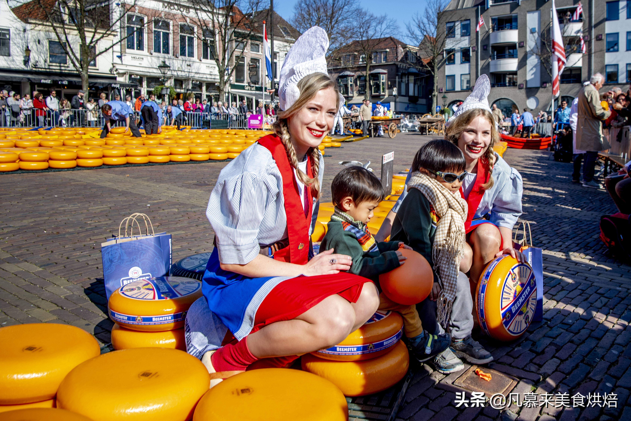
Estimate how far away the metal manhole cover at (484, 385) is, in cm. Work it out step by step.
Edge pixels: (453, 383), (516, 380)
Physical span ≈ 35.3 cm
Span in the image = sqrt((516 - 453)^2 + (383 - 380)^2) = 63 px
Focal length ≈ 470 px
Distance = focal length * physical span / span in the image = 470 * 35.3 / 63 = 263.3 cm
